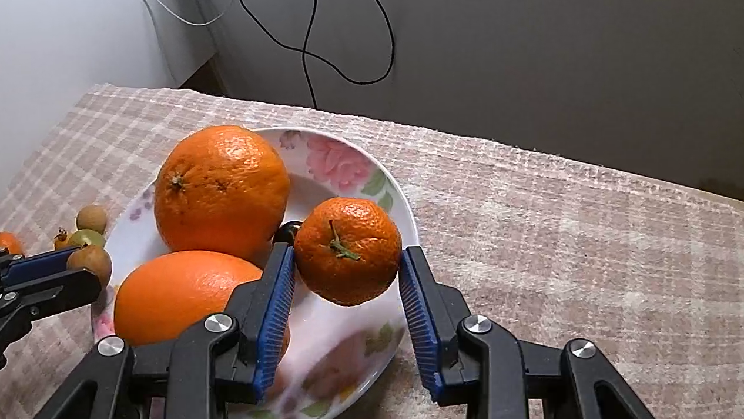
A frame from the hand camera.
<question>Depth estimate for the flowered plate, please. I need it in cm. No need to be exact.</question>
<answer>14 cm</answer>
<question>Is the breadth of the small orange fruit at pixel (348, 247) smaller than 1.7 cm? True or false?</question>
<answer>false</answer>
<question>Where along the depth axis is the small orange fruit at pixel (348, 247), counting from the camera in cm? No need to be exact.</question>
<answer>11 cm</answer>
